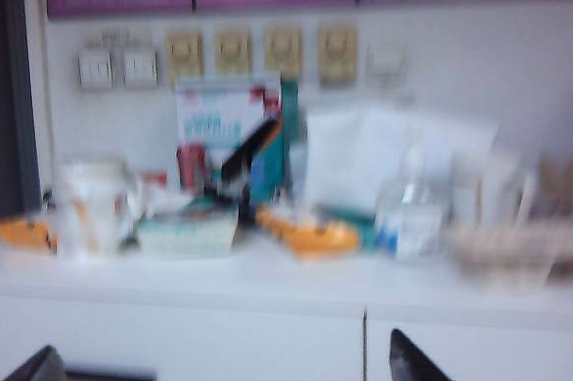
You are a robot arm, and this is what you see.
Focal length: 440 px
Give the horizontal offset in the image from the fingertips to the handle at (141, 380).
[A] 13.0 centimetres left [B] 13.0 centimetres right
[A] 13.0 centimetres left
vertical offset, wrist-cam image, gripper line to the handle at (141, 380)
[A] 36.0 centimetres down [B] 36.0 centimetres up
[A] 36.0 centimetres down
Along the approach axis only, how far from the fingertips to the handle at (141, 380)?
[A] 48.0 centimetres [B] 22.9 centimetres [C] 10.9 centimetres
[B] 22.9 centimetres
